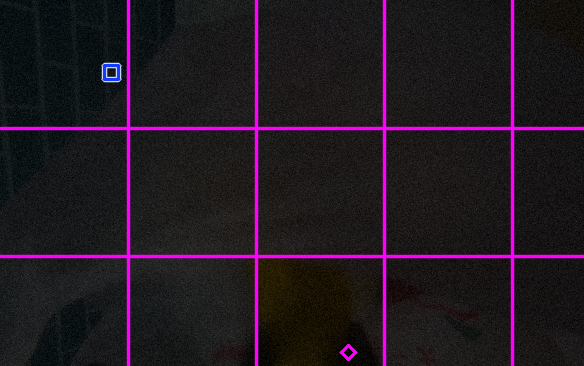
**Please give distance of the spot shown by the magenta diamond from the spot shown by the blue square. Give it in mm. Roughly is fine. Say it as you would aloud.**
five hundred sixty-nine millimetres

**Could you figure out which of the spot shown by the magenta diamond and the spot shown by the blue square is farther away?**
the spot shown by the blue square

